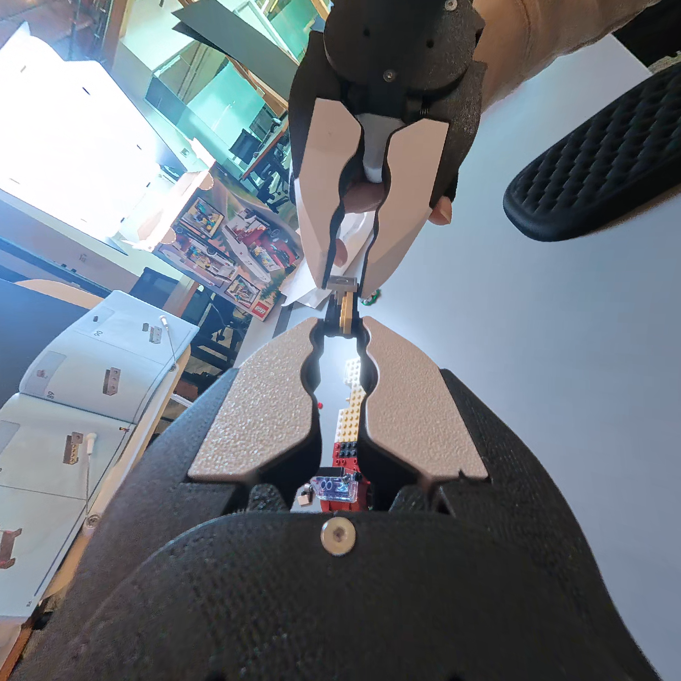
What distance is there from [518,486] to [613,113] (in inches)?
15.77

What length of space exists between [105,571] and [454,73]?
8.20 inches

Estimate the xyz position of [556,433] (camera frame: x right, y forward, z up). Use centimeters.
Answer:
(15.4, 20.4, -6.6)

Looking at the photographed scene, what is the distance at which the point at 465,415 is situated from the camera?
7.8cm

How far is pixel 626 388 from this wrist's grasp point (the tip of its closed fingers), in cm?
20.0

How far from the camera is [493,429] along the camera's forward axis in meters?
0.074

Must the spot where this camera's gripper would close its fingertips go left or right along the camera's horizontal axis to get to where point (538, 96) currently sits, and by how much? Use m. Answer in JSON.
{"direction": "right", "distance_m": 0.274}

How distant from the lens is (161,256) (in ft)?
1.830

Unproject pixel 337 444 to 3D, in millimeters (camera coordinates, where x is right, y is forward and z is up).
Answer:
(-3, 306, -111)

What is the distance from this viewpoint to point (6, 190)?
440 millimetres

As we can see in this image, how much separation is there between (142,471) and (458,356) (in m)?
0.277

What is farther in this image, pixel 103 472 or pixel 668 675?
pixel 103 472

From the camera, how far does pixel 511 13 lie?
0.592ft

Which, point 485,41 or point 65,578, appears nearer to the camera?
point 485,41

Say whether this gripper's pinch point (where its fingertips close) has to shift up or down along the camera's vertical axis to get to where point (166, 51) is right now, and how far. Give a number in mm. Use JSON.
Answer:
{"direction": "up", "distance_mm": 4733}

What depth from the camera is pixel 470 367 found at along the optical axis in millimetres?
273

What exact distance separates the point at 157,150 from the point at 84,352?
0.486 meters

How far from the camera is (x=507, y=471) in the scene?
6.4 centimetres

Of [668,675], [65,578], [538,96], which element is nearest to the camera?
[668,675]

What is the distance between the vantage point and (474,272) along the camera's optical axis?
32.4cm

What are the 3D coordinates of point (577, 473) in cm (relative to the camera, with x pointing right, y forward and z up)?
(15.5, 18.6, -8.7)

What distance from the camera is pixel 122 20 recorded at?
161.83 inches

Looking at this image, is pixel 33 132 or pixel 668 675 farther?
pixel 33 132

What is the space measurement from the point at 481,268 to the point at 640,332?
15.2 centimetres

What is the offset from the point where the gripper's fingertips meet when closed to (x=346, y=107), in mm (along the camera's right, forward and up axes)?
(4, 7, 114)

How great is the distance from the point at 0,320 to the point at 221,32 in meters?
1.087

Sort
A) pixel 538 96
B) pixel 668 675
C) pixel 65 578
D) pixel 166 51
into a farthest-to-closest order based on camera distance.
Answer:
1. pixel 166 51
2. pixel 538 96
3. pixel 65 578
4. pixel 668 675
